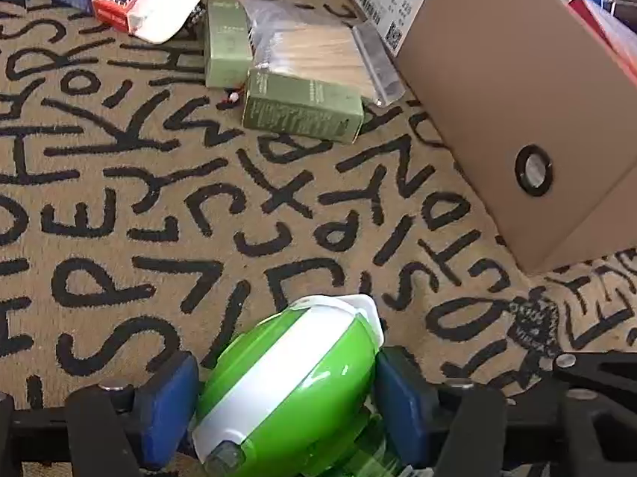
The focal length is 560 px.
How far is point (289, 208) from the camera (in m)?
0.256
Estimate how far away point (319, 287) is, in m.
0.231
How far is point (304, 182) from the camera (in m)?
0.270
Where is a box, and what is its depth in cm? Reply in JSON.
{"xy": [280, 103], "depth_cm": 27.7}
